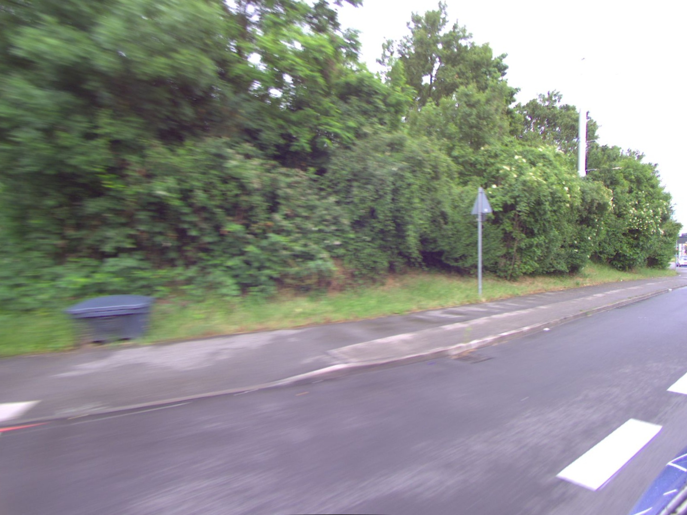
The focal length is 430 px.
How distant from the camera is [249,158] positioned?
9.49 meters

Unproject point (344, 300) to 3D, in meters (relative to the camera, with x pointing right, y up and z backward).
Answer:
(0.03, -0.92, -9.55)

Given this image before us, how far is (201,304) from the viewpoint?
7760 millimetres

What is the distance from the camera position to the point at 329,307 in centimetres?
902

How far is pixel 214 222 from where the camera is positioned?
9.19m

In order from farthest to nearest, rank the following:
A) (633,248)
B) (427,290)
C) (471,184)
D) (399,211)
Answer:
(633,248) > (471,184) > (427,290) > (399,211)

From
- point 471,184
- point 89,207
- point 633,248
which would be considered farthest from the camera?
point 633,248

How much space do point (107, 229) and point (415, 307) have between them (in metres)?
6.99

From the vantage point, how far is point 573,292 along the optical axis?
15180 mm

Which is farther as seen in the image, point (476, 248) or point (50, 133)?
point (476, 248)

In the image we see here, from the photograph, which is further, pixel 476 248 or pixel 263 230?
pixel 476 248

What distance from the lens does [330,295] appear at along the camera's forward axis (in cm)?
1003

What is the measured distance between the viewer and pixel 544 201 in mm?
15194

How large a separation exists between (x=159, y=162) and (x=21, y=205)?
2930 mm

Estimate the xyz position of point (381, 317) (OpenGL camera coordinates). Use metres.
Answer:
(0.79, -1.22, -9.06)

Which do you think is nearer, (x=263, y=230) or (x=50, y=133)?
(x=50, y=133)

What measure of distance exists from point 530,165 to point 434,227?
5782 mm

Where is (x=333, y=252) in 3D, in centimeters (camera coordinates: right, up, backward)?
(-24, 12, -1058)

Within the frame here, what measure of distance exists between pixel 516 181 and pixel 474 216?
1.87m

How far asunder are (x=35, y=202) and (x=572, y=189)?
16573 millimetres

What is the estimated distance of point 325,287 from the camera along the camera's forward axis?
10.7 m

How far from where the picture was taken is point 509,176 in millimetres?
14759

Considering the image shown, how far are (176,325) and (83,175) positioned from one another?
11.5 ft
